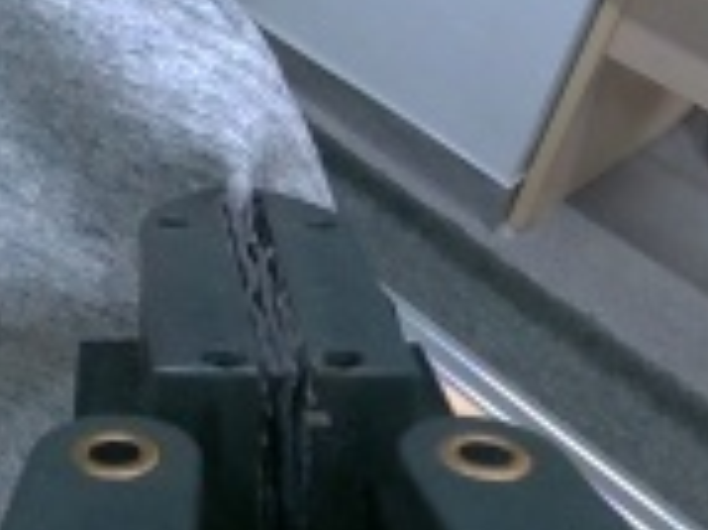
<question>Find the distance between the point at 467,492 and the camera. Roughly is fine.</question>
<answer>About 3 in</answer>
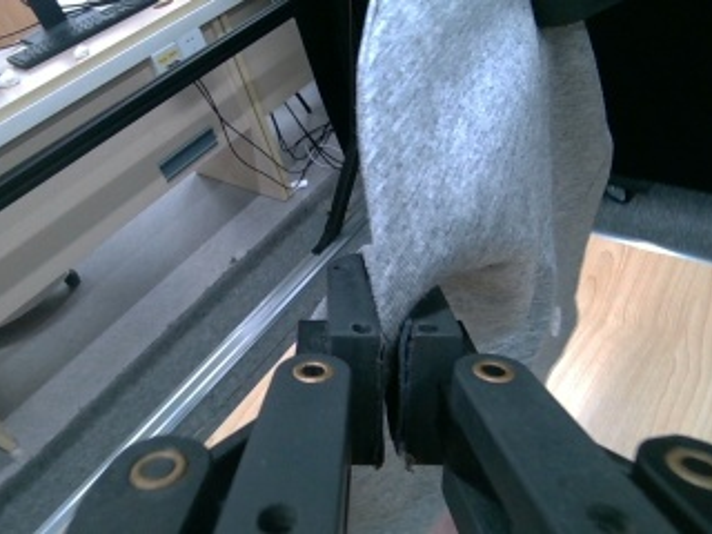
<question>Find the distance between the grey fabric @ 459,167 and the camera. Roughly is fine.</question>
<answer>About 4 in</answer>
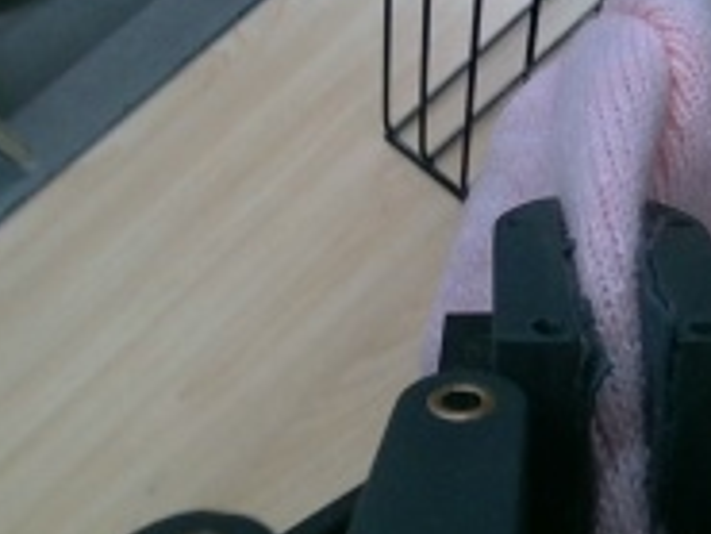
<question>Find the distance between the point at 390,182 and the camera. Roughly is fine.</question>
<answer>About 16 in</answer>
